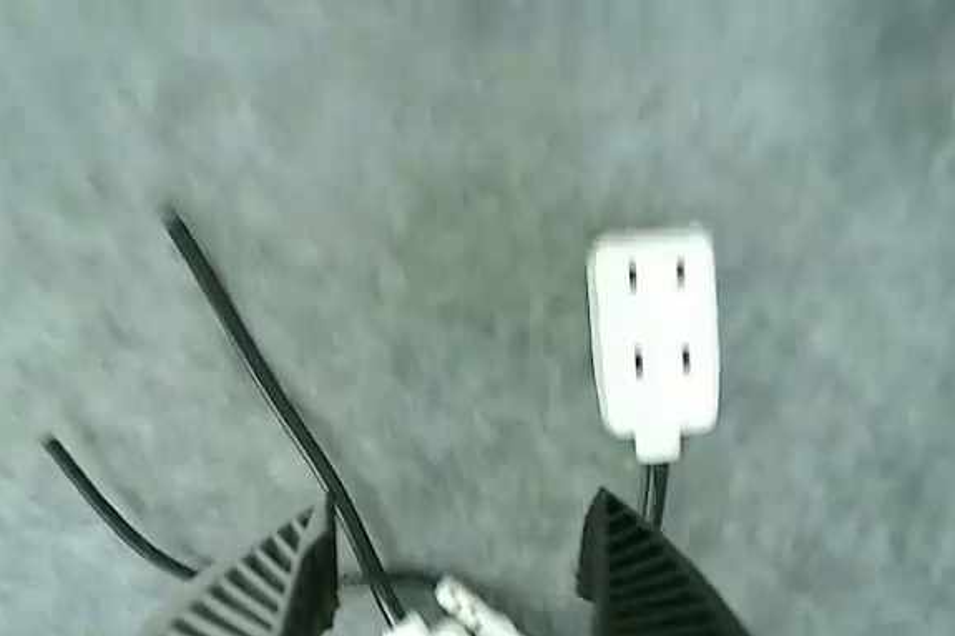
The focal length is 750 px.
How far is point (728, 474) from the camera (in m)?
0.201
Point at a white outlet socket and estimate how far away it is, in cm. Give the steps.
Pixel: (655, 341)
Endpoints: (594, 351), (718, 342)
Apparent span = sqrt((718 - 594)^2 + (351 - 342)^2) = 124 px
Actual span ≈ 3.0 cm
Depth = focal length * actual span / apparent span = 750 * 3.0 / 124 = 18.1 cm
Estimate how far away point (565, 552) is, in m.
0.204
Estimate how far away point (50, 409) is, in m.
0.216
